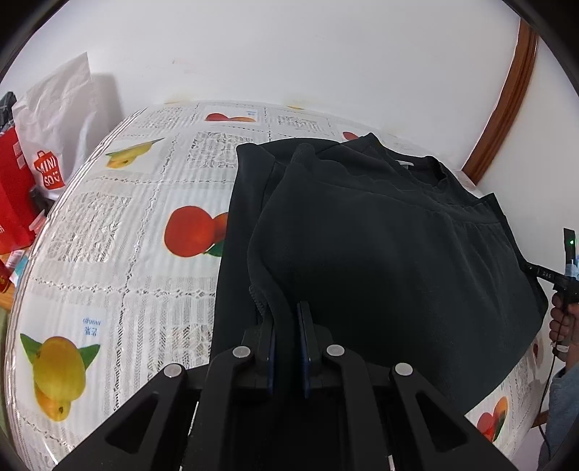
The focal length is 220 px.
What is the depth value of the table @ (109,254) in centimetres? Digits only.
13.1
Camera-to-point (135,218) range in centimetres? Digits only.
15.6
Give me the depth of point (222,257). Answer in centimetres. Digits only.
14.5
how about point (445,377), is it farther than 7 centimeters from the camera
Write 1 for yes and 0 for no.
1
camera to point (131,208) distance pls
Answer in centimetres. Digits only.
16.0
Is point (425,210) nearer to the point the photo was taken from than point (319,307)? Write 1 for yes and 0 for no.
0
